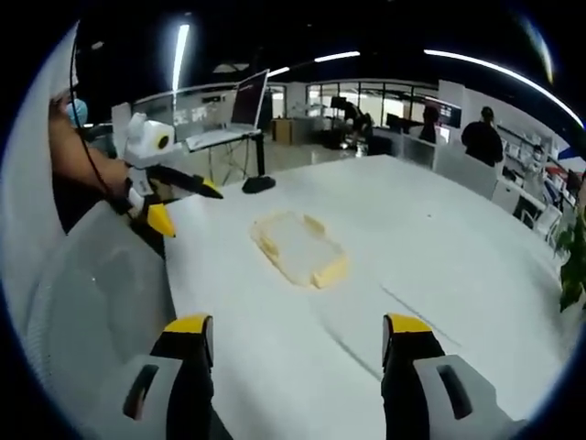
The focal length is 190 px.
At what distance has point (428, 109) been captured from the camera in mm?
1509

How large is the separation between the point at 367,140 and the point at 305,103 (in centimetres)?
227.5

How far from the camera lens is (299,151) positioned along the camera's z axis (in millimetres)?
4241

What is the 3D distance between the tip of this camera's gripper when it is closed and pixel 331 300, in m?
0.136

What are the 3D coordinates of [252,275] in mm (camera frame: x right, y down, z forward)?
(-66, 76, 287)

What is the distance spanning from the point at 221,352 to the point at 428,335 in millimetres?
210

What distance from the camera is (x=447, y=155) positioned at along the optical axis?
1120 mm

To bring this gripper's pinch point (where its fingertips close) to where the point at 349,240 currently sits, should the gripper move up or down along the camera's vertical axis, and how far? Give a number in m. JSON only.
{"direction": "up", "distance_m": 0.027}

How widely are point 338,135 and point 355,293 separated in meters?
5.163

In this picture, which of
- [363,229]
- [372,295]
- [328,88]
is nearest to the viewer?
[372,295]

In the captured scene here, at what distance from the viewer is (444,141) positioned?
1.475 meters

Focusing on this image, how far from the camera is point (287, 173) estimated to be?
68.6cm

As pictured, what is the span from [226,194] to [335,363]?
0.502 metres

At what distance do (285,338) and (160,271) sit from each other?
9.78 inches

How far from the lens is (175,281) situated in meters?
0.263

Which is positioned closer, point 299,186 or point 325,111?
point 299,186

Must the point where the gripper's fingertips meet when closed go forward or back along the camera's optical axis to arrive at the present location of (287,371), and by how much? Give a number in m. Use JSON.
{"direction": "forward", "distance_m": 0.038}

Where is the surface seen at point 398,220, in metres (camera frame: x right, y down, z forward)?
(0.252, -0.013, 0.425)

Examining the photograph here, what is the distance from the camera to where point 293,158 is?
12.211 ft

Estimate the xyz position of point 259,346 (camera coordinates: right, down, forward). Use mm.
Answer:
(-41, 140, 191)

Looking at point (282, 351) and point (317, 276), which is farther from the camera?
point (317, 276)

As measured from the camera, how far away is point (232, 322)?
8.54 inches

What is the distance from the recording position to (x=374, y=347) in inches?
7.24

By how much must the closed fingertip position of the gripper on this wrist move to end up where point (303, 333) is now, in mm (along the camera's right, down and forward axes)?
(-1, 73, 80)

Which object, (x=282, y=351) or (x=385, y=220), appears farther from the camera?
(x=385, y=220)

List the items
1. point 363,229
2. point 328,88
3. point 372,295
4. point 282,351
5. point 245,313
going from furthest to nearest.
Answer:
point 328,88 → point 363,229 → point 372,295 → point 245,313 → point 282,351

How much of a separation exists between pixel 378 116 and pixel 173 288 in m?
5.556
